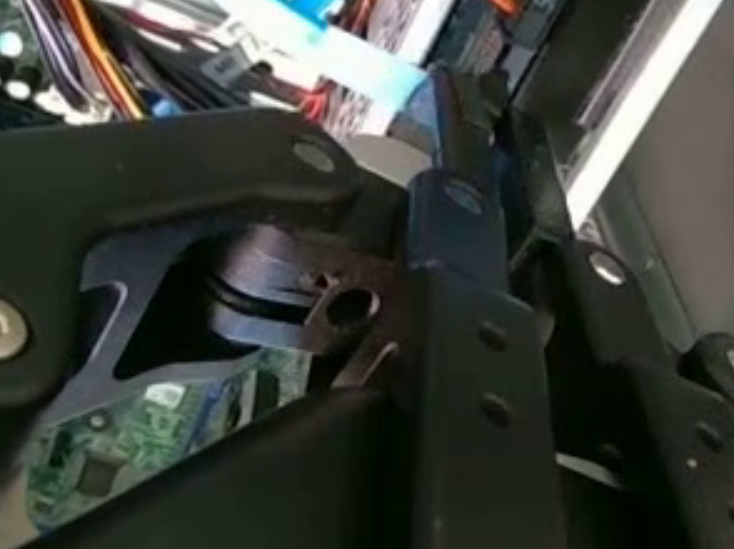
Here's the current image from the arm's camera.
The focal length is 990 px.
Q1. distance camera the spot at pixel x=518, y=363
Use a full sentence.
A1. The distance from the camera to the spot at pixel x=518, y=363 comes out to 90mm.

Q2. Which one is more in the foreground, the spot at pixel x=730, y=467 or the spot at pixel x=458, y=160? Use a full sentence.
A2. Of the spot at pixel x=730, y=467 and the spot at pixel x=458, y=160, the lower depth value goes to the spot at pixel x=730, y=467.

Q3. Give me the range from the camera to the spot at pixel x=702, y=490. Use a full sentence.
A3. In this image, the depth of the spot at pixel x=702, y=490 is roughly 85mm.

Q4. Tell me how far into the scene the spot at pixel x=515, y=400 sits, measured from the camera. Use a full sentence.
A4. The spot at pixel x=515, y=400 has a depth from the camera of 85mm.

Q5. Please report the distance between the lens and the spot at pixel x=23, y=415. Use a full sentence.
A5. The spot at pixel x=23, y=415 lies at roughly 70mm from the camera.

